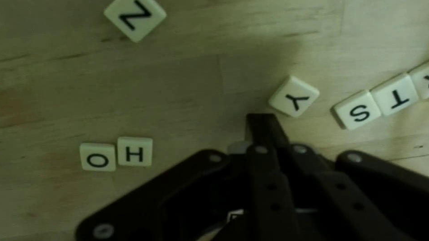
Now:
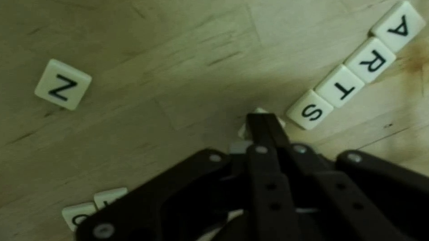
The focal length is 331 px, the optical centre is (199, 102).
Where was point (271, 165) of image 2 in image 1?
on the gripper
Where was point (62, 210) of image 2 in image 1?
[81, 144]
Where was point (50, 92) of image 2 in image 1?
[120, 16]
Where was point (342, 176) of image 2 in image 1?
on the gripper
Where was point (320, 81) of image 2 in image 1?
[379, 85]
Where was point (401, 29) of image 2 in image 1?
out of view
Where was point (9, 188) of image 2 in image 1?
[35, 107]
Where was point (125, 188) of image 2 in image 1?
[151, 139]
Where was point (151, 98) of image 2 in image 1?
[214, 53]
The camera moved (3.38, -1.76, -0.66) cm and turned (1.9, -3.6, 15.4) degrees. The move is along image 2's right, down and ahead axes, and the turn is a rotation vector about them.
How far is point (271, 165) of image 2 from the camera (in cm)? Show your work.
Match in image 1: it moves with the camera, so can't triangulate
Depth ≈ 11.3 cm
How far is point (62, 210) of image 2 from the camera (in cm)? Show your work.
Match in image 1: (81, 144)
Lens distortion: small
Without the rotation = (81, 144) rotated by (-1.9, 3.6, -15.4) degrees = (120, 181)
Shift in x = 120 - 62 = 58 px
Pixels from centre = 120 - 199 = -79 px
Depth = (focal length * move right - pixels from centre * move ahead) / shift = (331 * 3.38 - (-79) * (-0.66)) / 58 = (1118.78 - 52.14) / 58 = 1066.64 / 58 = 18.4 cm
